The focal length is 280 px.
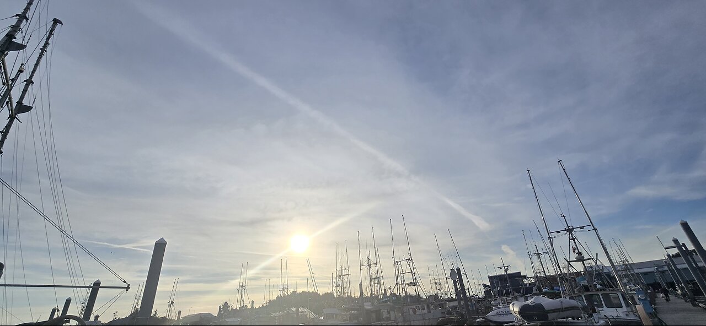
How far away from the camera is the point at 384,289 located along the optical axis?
7531 centimetres

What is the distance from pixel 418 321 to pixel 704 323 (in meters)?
20.4

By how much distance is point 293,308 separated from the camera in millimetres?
48094

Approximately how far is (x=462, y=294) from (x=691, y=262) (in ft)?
81.8

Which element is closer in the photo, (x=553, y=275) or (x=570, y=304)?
(x=570, y=304)

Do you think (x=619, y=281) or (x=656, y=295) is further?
(x=656, y=295)

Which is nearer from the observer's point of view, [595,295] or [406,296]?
[595,295]

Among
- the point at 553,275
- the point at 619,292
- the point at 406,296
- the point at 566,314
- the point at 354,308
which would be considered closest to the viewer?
the point at 566,314

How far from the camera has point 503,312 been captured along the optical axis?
1131 inches

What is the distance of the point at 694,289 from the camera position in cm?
4012

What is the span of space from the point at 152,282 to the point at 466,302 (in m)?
25.0

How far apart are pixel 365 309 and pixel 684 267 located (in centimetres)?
8319

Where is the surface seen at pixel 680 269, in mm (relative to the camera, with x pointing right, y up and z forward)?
(77383, -25057, 66375)

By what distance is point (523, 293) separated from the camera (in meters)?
63.9

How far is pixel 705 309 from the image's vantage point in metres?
26.8

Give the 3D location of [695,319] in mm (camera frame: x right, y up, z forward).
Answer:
(27911, -12752, 22938)

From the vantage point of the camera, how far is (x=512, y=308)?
70.8 ft

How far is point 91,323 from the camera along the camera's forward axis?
19.7 meters

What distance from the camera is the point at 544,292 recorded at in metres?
30.2

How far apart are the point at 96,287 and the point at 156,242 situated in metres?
10.7

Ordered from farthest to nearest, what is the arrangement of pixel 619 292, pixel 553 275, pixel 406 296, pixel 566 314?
pixel 553 275
pixel 406 296
pixel 619 292
pixel 566 314

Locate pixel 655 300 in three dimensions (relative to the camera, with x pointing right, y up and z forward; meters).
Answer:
(50.08, -22.87, 46.56)

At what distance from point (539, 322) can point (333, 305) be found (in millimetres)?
62403
